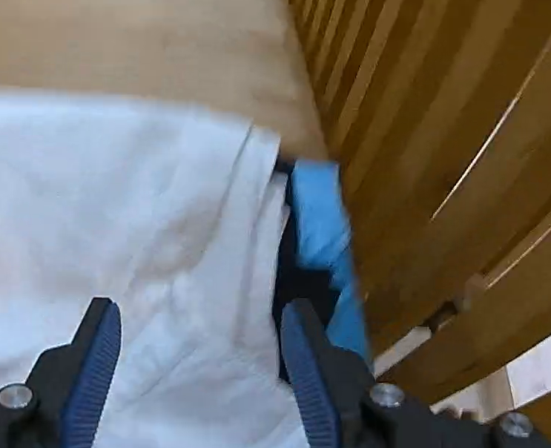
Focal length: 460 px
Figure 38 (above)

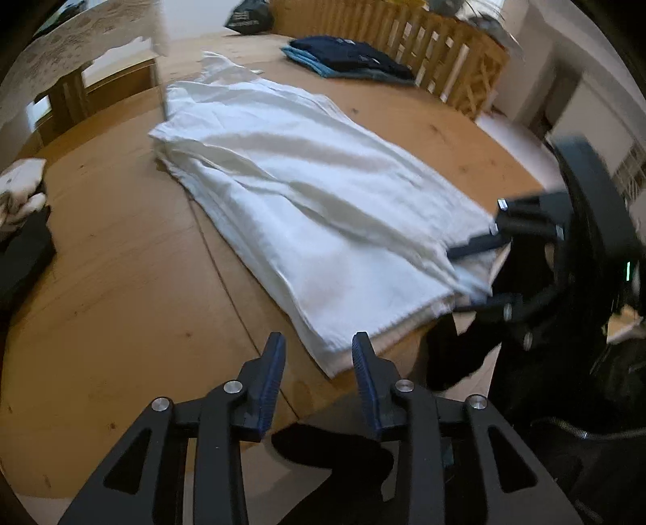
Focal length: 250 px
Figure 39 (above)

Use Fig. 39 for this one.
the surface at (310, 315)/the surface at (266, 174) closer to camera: surface at (310, 315)
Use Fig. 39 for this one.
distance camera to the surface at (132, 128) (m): 0.25
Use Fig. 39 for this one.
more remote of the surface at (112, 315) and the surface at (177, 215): surface at (177, 215)
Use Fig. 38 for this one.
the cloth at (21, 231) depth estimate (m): 0.17
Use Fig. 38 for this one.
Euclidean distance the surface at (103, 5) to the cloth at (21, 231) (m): 0.40
